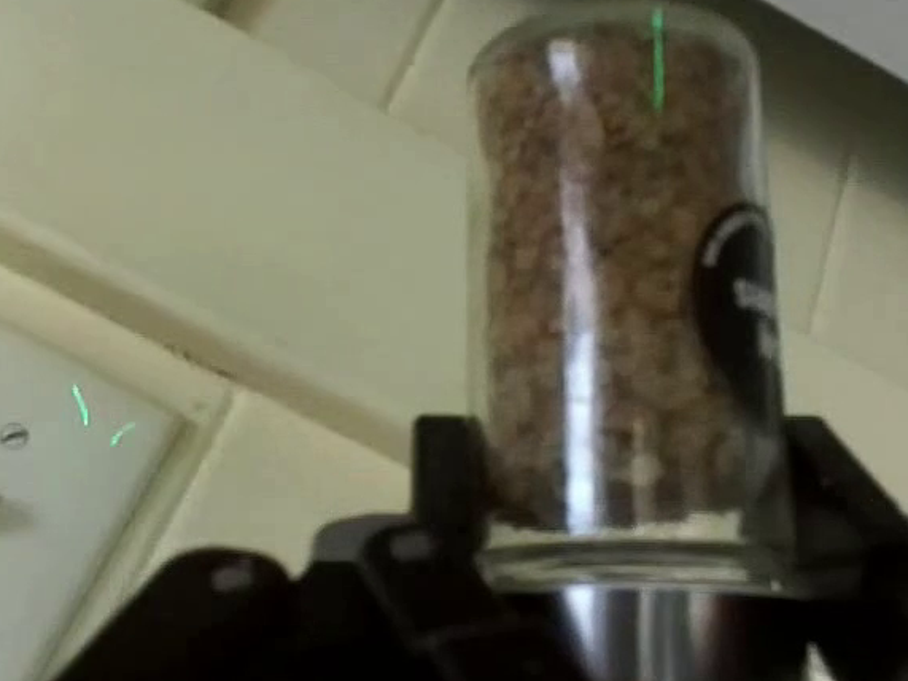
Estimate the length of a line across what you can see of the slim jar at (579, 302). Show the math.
Physical size: about 4.0 cm
Edge pixels: (471, 309), (771, 290)
Apparent size = sqrt((771 - 471)^2 + (309 - 290)^2) = 301 px
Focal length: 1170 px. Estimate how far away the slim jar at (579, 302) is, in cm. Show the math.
Distance from the camera = focal length * physical size / apparent size = 1170 * 4.0 / 301 = 15.5 cm
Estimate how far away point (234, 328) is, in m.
0.318
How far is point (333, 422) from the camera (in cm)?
32.8
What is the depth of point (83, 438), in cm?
30.9
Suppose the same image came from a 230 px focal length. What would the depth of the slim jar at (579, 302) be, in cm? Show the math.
Distance from the camera = focal length * physical size / apparent size = 230 * 4.0 / 301 = 3.1 cm
